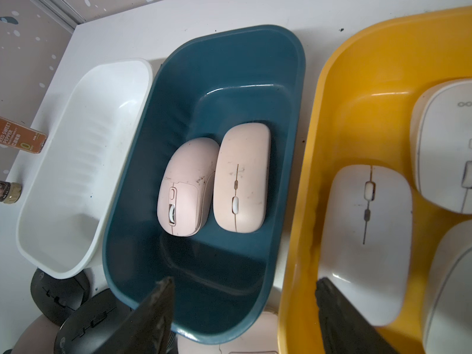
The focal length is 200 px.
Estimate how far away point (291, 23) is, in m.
0.258
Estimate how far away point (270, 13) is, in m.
0.277
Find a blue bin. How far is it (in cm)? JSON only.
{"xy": [230, 80], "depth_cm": 24.6}
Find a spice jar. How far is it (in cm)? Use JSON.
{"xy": [17, 133], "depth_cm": 37.4}
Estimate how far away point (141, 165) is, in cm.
20.8
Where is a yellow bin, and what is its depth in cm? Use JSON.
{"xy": [411, 53], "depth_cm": 15.2}
